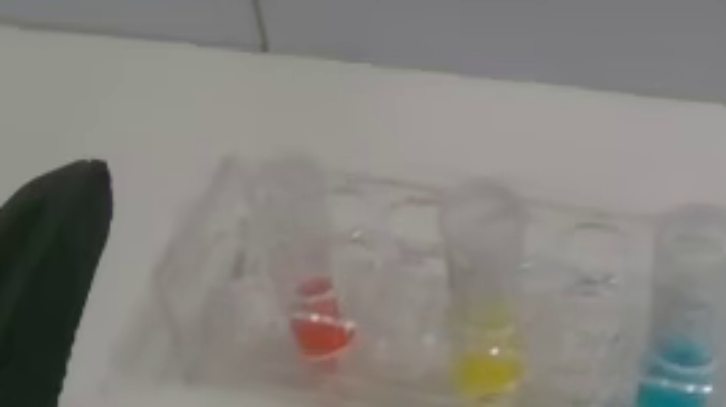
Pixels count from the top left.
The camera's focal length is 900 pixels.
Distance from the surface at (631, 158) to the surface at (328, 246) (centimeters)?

Close to 20 centimeters.

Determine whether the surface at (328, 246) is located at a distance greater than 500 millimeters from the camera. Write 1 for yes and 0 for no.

0

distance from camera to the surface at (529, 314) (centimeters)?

Roughly 34 centimeters from the viewpoint.

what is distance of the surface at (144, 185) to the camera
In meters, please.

0.52 meters, roughly.

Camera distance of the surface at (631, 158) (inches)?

It's 20 inches away.

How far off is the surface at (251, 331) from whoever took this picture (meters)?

Roughly 0.43 meters.

